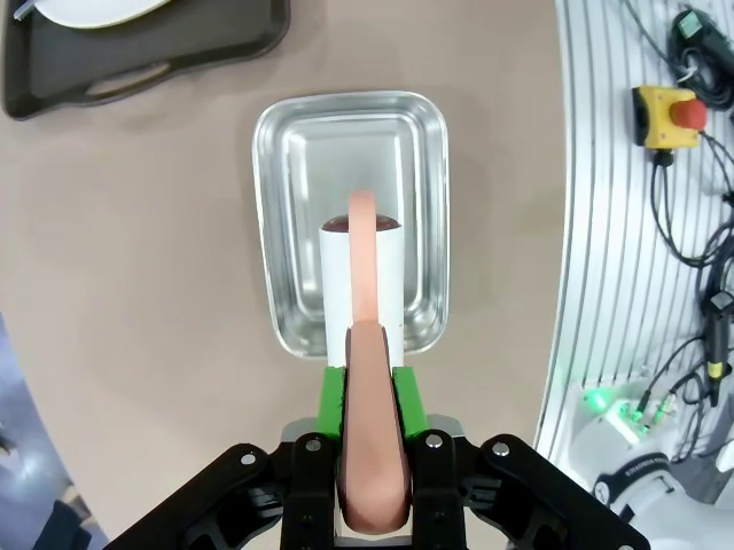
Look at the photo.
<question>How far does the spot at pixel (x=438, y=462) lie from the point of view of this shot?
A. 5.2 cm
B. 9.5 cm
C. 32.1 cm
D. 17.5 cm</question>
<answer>B.</answer>
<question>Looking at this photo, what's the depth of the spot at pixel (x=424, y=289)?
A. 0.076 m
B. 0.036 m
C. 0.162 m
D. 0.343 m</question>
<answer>D.</answer>
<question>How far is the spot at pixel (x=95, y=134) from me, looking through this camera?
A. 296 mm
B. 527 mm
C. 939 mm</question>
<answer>A.</answer>
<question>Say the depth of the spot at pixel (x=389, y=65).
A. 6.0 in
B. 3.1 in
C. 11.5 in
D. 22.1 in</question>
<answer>C.</answer>
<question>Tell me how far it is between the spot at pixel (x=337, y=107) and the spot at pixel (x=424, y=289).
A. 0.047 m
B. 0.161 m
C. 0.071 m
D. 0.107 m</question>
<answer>B.</answer>
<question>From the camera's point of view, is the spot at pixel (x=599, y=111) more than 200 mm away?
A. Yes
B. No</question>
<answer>A.</answer>
